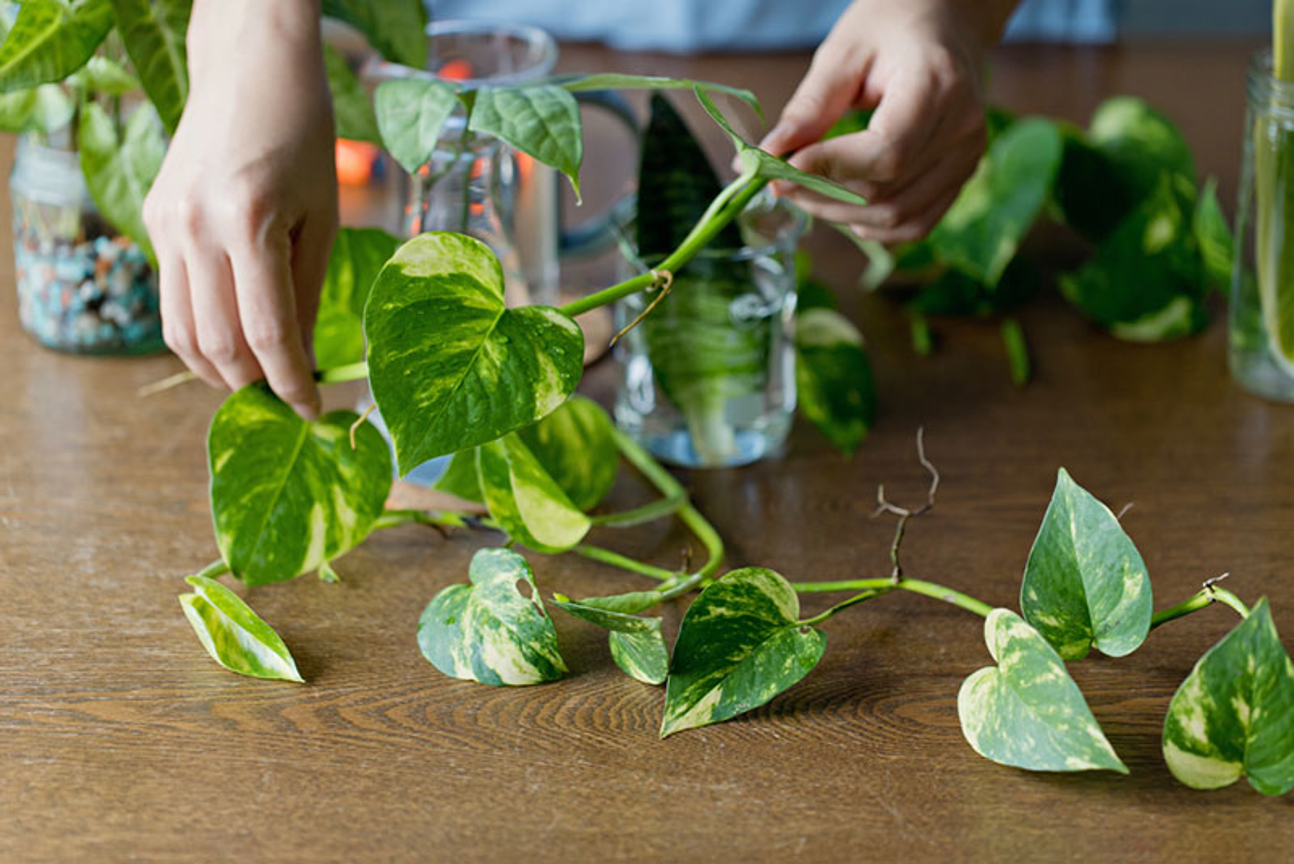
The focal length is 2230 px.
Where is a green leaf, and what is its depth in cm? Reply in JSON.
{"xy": [461, 351], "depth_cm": 82.0}
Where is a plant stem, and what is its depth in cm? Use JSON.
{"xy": [685, 248], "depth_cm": 87.0}
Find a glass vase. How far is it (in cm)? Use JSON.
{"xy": [715, 348], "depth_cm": 100.6}
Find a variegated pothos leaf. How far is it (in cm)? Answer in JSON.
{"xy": [1029, 706], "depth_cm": 79.4}
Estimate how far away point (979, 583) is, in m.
0.930
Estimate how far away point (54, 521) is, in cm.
97.0
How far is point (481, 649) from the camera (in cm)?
85.7
